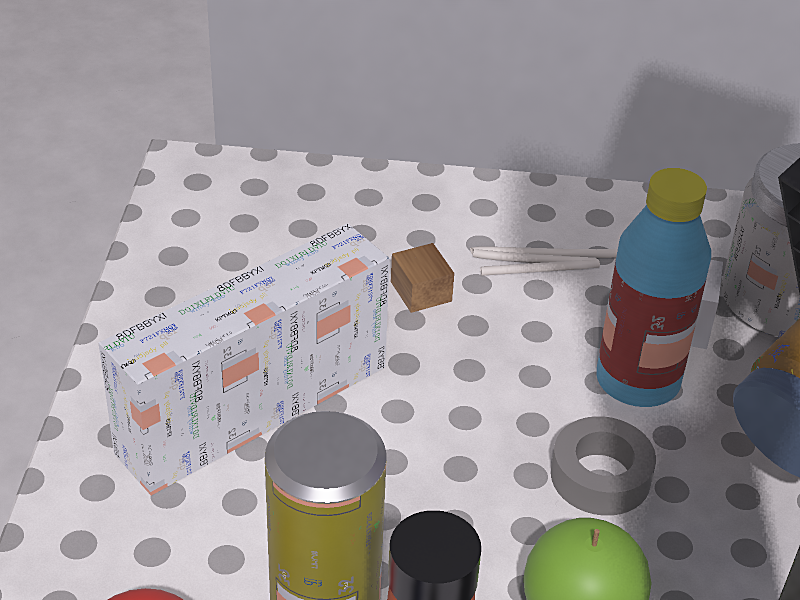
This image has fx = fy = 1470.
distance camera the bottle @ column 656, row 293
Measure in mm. 790 mm from the camera.
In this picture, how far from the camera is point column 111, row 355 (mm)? That's 742 mm.
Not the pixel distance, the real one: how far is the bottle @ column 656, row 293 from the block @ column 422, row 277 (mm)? Roughly 160 mm in a straight line.
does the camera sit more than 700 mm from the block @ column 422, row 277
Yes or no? Yes.
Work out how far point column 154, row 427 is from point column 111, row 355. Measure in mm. Close to 44 mm.
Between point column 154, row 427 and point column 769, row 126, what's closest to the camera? Point column 154, row 427 is nearer.
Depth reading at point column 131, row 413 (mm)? I'd estimate 754 mm.
